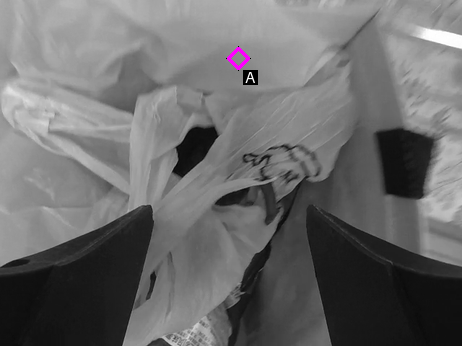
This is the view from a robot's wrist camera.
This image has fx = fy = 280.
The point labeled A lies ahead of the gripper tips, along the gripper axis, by 6.7 centimeters.
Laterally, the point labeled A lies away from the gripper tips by 0.5 centimeters to the right.
